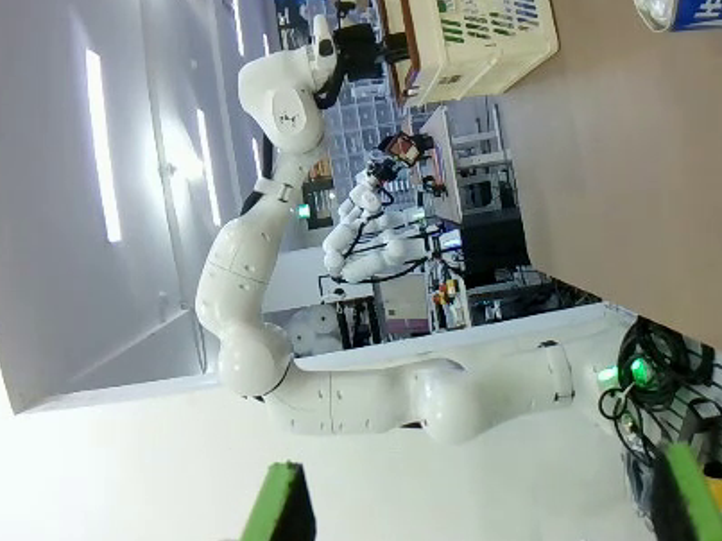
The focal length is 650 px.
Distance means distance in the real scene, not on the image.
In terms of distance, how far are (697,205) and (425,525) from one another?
0.898 metres

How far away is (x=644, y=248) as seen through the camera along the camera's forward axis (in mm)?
812

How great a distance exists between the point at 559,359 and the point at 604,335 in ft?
0.276

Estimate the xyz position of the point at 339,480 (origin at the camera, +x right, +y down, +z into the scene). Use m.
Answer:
(-0.048, 0.428, 1.284)

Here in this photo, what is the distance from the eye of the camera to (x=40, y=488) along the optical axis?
1414mm

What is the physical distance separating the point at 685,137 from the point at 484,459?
81.9 cm

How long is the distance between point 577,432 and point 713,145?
2.634 ft

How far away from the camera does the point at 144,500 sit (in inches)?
53.66

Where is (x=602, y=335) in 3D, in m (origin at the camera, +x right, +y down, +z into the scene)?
(0.395, 0.108, 1.017)

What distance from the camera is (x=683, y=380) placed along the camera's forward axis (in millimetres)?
828

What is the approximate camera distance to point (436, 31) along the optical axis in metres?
0.793

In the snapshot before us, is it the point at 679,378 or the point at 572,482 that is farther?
the point at 572,482

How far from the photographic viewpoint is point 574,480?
4.021 feet

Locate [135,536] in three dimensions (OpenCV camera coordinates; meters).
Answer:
(-0.530, 0.610, 1.367)

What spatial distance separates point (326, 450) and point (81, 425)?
23.09 inches

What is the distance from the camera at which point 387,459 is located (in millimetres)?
1270

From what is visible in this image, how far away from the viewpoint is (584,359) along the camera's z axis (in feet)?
3.370

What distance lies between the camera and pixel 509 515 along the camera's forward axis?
4.071 ft

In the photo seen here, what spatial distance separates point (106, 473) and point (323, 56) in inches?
40.67

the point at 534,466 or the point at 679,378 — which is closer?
the point at 679,378
